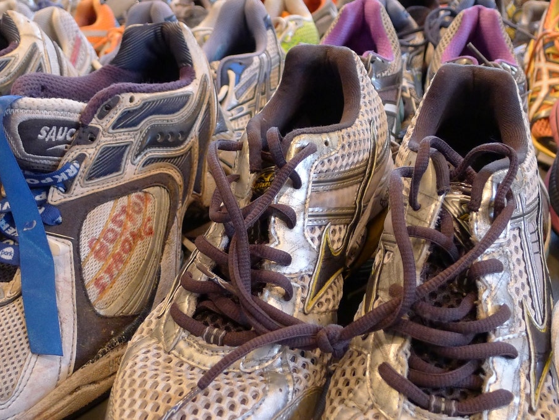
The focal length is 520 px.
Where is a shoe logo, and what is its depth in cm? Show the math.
Pixel: (536, 300)
Edges: (533, 203), (535, 408)
Apparent size = √((535 − 533)² + (408 − 203)²) = 205 px
True size ≈ 10.1 cm
Depth = focal length × true size ÷ apparent size = 520 × 10.1 ÷ 205 = 25.6 cm
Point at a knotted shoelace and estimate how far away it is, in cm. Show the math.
Pixel: (382, 317)
Edges: (188, 272), (507, 308)
Apparent size = √((507 − 188)² + (308 − 272)²) = 321 px
True size ≈ 15.4 cm
Depth = focal length × true size ÷ apparent size = 520 × 15.4 ÷ 321 = 24.9 cm
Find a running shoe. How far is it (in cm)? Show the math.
Pixel: (457, 270)
Edges: (436, 416), (484, 66)
Apparent size = √((484 − 436)² + (416 − 66)²) = 353 px
True size ≈ 17.0 cm
Depth = focal length × true size ÷ apparent size = 520 × 17.0 ÷ 353 = 25.0 cm
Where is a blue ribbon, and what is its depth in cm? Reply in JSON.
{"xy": [28, 244], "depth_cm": 30.8}
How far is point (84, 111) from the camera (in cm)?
32.2
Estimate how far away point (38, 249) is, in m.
0.307
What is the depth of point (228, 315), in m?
0.267
